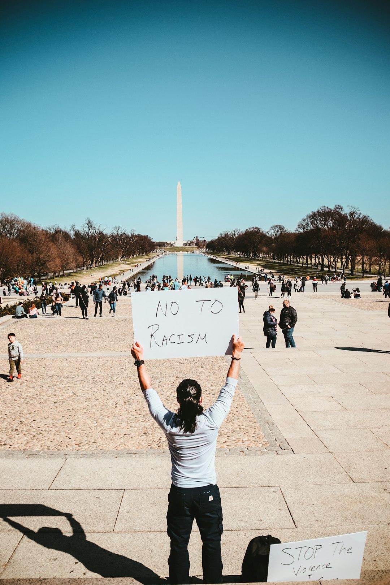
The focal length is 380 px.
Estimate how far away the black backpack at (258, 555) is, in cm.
282.2
